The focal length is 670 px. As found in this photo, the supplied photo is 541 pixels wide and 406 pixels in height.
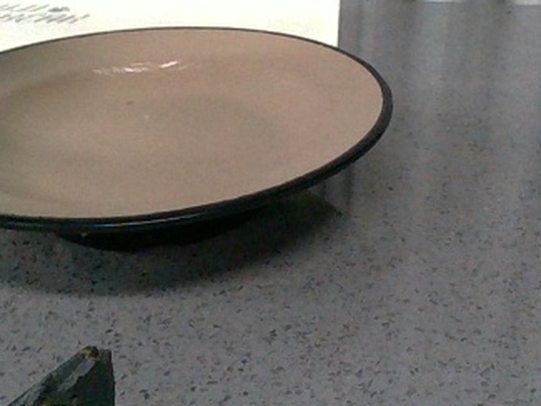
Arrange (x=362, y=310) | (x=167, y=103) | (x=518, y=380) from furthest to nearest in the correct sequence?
(x=167, y=103) > (x=362, y=310) > (x=518, y=380)

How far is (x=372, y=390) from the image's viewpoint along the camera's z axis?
205 mm

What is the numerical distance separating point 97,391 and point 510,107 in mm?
381

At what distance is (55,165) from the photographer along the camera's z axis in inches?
13.04

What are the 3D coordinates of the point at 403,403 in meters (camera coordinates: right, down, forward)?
(0.041, 0.062, 0.199)

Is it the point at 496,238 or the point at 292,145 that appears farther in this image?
the point at 292,145

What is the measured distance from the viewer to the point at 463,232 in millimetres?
287

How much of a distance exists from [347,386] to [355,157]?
9.0 centimetres

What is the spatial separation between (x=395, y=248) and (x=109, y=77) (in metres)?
0.202

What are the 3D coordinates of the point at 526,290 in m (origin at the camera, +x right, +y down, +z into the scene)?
(0.099, 0.034, 0.248)

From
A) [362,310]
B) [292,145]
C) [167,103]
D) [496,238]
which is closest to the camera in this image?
[362,310]

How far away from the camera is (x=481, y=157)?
13.97 inches

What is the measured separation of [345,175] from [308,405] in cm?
15.7

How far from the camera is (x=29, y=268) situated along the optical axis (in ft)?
0.892

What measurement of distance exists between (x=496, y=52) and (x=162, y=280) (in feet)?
1.240

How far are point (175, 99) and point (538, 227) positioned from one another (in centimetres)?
20.5

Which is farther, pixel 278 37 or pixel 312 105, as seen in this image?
pixel 278 37

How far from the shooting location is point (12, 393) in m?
0.211

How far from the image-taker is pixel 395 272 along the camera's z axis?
26.1 centimetres

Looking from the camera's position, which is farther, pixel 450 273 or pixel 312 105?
pixel 312 105

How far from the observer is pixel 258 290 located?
0.254 metres

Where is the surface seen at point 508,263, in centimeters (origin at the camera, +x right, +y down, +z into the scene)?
(9.7, 2.5, 26.4)

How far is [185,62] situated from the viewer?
15.46 inches
